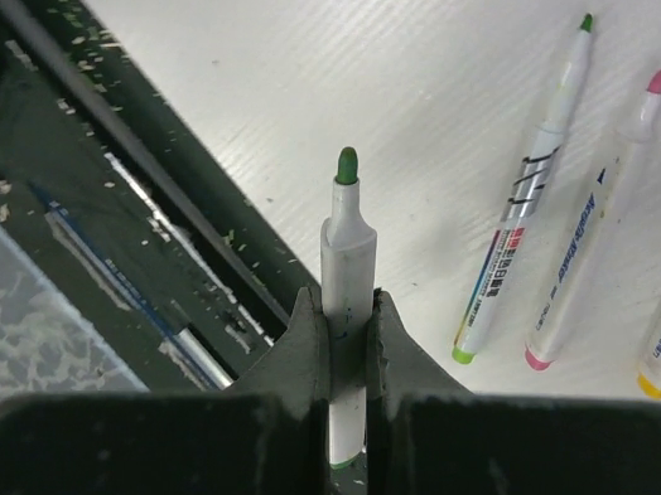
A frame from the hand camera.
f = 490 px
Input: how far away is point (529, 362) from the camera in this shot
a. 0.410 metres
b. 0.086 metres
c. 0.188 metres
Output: c.
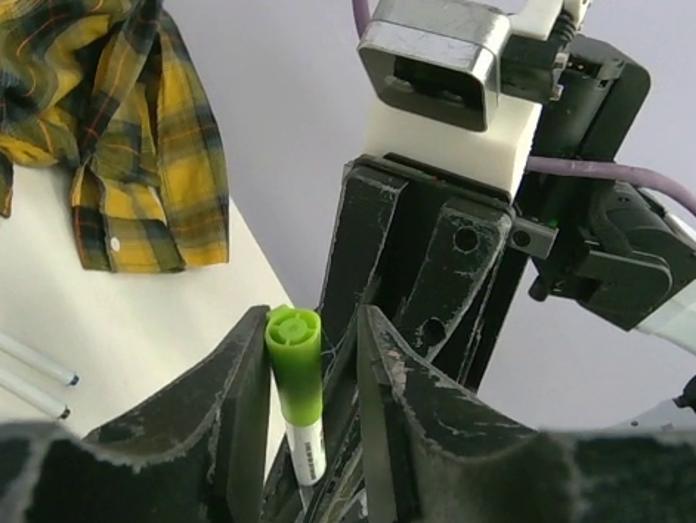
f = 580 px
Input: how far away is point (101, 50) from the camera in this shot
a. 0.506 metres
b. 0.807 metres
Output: a.
